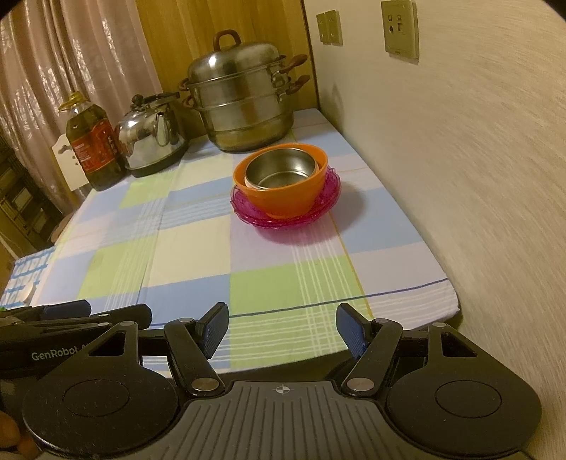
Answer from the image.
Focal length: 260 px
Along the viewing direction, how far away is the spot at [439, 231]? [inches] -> 12.7
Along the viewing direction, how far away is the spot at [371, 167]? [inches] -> 21.0
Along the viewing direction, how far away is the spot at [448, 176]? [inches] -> 10.7
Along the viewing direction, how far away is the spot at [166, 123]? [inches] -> 24.4
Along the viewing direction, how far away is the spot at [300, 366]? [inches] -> 11.2
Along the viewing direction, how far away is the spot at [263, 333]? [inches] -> 12.4
